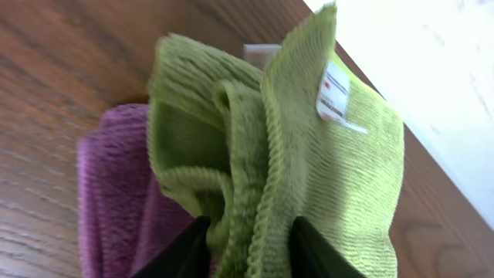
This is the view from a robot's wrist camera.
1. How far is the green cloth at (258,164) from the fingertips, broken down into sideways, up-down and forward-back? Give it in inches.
Head 0.2 inches right, 1.1 inches up and 0.0 inches back.
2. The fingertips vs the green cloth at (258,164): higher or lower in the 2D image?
The fingertips are lower in the 2D image.
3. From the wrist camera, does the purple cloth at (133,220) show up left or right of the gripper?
Pretty sure it's left.
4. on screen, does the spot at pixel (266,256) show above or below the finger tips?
In the picture, the spot at pixel (266,256) is below the finger tips.
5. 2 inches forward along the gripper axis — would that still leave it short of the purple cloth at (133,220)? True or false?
false
